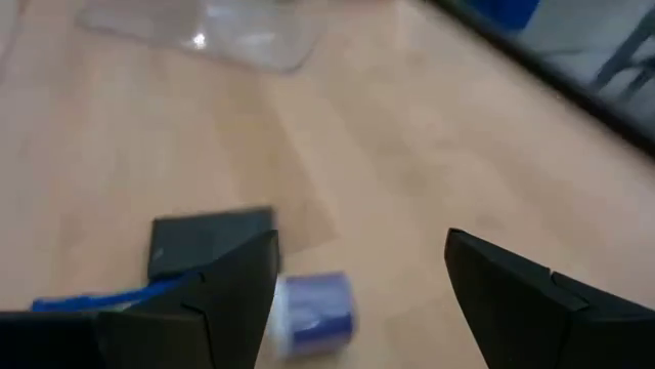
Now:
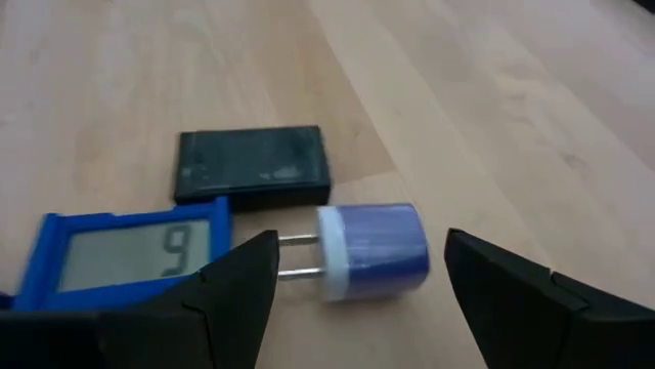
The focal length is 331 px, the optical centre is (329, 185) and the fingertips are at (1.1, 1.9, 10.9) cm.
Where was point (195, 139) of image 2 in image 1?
[167, 225]
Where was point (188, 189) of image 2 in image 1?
[160, 268]
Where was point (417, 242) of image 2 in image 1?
[344, 307]
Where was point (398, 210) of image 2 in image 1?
[332, 280]
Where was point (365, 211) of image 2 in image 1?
[307, 282]
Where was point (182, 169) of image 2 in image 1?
[155, 253]
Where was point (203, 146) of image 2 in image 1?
[173, 230]
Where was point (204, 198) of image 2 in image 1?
[174, 276]
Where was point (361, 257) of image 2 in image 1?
[302, 321]
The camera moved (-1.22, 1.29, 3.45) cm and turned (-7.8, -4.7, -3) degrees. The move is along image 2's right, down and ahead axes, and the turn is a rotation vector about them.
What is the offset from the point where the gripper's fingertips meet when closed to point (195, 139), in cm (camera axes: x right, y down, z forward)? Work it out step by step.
Same point in image 1: (167, 225)
Lens distortion: small
Corrected for the turn = (167, 225) rotated by (7.8, 4.7, 3) degrees = (200, 172)
Shift in y = 172 - 139 = 33 px
Pixels from centre = 172 - 185 = -13 px
Depth = (focal length * move down - pixels from centre * move ahead) / shift = (331 * 1.29 - (-13) * 3.45) / 33 = (426.99 - (-44.85)) / 33 = 471.84 / 33 = 14.3 cm
Right of the camera = (x - centre x) * depth / focal length = (195 - 329) * 14.3 / 331 = -5.8 cm
Down from the camera = (y - centre y) * depth / focal length = (139 - 185) * 14.3 / 331 = -2.0 cm
Offset = (right, down, depth) - fingertips = (-5.8, -2.0, 14.3) - (1.1, 1.9, 10.9) = (-6.9, -3.9, 3.4) cm
If I closed now, would that point be between the fingertips? no
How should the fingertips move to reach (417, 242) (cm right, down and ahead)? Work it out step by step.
Same point in image 1: (344, 307)
Lens distortion: small
Corrected for the turn = (344, 307) rotated by (7.8, 4.7, 3) degrees = (365, 260)
Shift in x = 365 - 417 = -52 px
Pixels from centre = 365 - 329 = 36 px
Depth = (focal length * move right - pixels from centre * move ahead) / shift = (331 * (-1.22) - 36 * 3.45) / (-52) = (-403.82 - 124.2) / (-52) = -528.02 / (-52) = 10.2 cm
Right of the camera = (x - centre x) * depth / focal length = (417 - 329) * 10.2 / 331 = 2.7 cm
Down from the camera = (y - centre y) * depth / focal length = (242 - 185) * 10.2 / 331 = 1.8 cm
Offset = (right, down, depth) - fingertips = (2.7, 1.8, 10.2) - (1.1, 1.9, 10.9) = (1.6, -0.1, -0.7) cm
If I closed now, would that point be between the fingertips? yes
